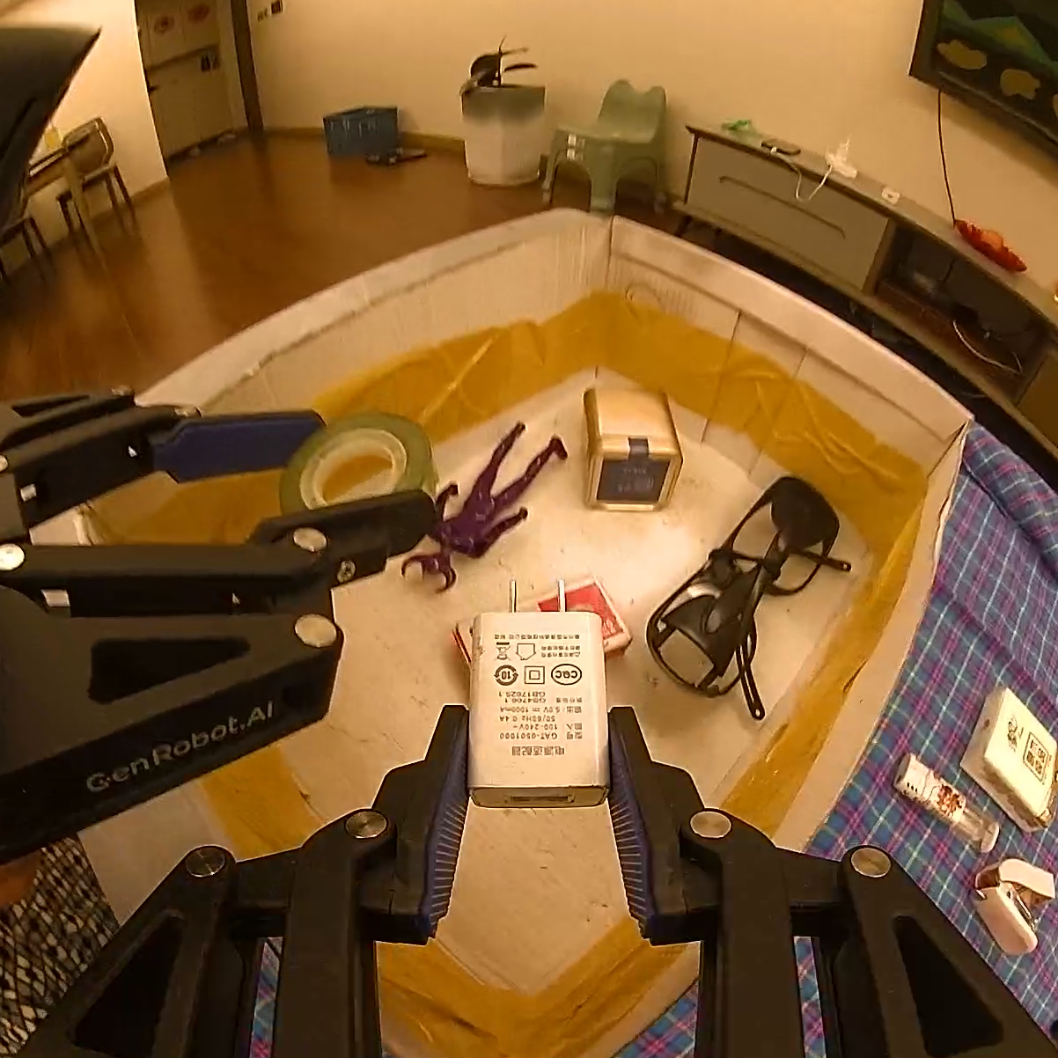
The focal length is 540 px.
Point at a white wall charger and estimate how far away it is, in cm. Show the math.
Location: (538, 725)
Endpoints: (538, 612), (538, 807)
Size in the image = 807 - 612 = 195 px
Actual size ≈ 4.3 cm
Distance = focal length * actual size / size in the image = 540 * 4.3 / 195 = 11.9 cm
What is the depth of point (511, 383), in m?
0.289
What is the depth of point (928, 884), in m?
0.180
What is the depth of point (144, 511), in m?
0.165
